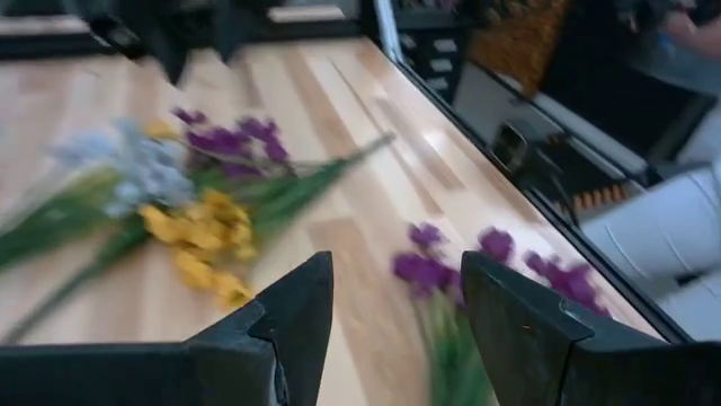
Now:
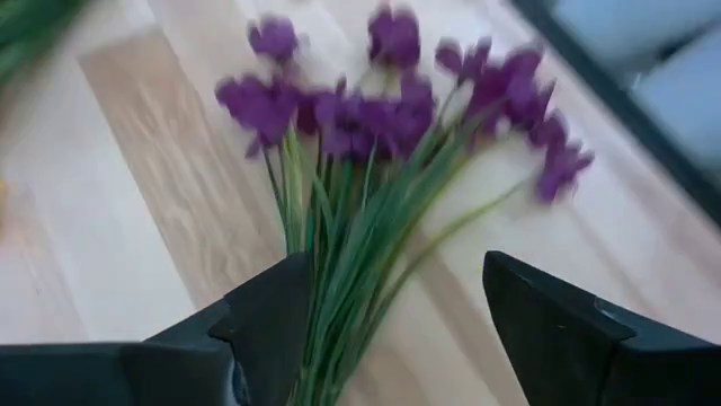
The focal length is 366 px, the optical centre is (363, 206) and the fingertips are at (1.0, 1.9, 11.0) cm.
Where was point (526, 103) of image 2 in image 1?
[582, 294]
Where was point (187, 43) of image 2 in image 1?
[370, 229]
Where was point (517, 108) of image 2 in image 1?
[576, 296]
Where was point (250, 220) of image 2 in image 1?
[400, 338]
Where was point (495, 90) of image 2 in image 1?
[563, 284]
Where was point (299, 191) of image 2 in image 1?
[437, 325]
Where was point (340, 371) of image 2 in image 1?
out of view
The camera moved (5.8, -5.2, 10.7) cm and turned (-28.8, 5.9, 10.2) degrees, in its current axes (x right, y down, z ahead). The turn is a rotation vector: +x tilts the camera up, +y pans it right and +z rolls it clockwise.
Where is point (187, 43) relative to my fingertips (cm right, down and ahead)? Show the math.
Same point in image 1: (370, 229)
Lens distortion: small
Corrected for the turn = (370, 229) rotated by (28.8, -5.9, -10.2) degrees = (317, 36)
Disparity in x = 317 - 187 = 130 px
Pixels from centre = 317 - 363 = -46 px
Depth = (focal length × move right - pixels from centre × move ahead) / disparity = (366 × 5.8 - (-46) × 10.7) / 130 = (2122.8 - (-492.2)) / 130 = 2615 / 130 = 20.1 cm
Right of the camera ≈ -9.8 cm
Down from the camera ≈ -9.1 cm
Offset = (right, down, depth) - fingertips = (-9.8, -9.1, 20.1) - (1.0, 1.9, 11.0) = (-10.8, -11.0, 9.1) cm
Between the fingers? no
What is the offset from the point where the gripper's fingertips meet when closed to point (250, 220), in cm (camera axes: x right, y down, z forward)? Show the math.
Same point in image 1: (400, 338)
Lens distortion: small
Corrected for the turn = (400, 338) rotated by (28.8, -5.9, -10.2) degrees = (366, 144)
Disparity in x = 366 - 250 = 116 px
Pixels from centre = 366 - 363 = 3 px
Depth = (focal length × move right - pixels from centre × move ahead) / disparity = (366 × 5.8 - 3 × 10.7) / 116 = (2122.8 - 32.1) / 116 = 2090.7 / 116 = 18.0 cm
Right of the camera = (x - centre x) × depth / focal length = (250 - 363) × 18.0 / 366 = -5.6 cm
Down from the camera = (y - centre y) × depth / focal length = (220 - 206) × 18.0 / 366 = 0.7 cm
Offset = (right, down, depth) - fingertips = (-5.6, 0.7, 18.0) - (1.0, 1.9, 11.0) = (-6.6, -1.2, 7.0) cm
Between the fingers? no
